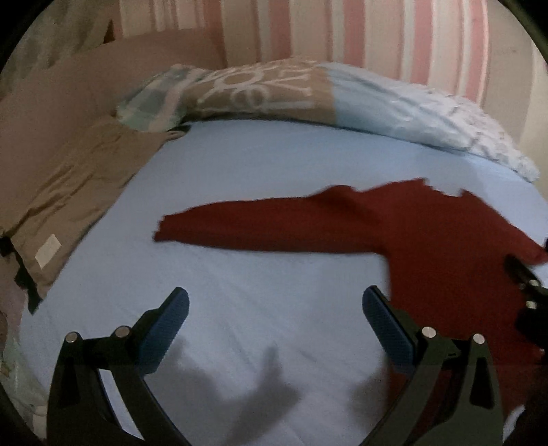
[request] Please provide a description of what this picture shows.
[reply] The picture shows a dark red long-sleeved garment lying on a pale bed-like surface, with patterned fabric along the back, brown fabric on the left and black gripper fingers in the foreground.
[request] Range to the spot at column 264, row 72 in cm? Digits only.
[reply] 63.0
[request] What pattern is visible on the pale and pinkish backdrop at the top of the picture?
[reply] The backdrop has broad vertical stripes.
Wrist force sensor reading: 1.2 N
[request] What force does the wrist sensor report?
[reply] The wrist sensor reports a force of 1.2 N.
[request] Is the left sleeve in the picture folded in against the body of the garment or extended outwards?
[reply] The sleeve is extended outwards.
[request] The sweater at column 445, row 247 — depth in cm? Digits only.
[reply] 27.6
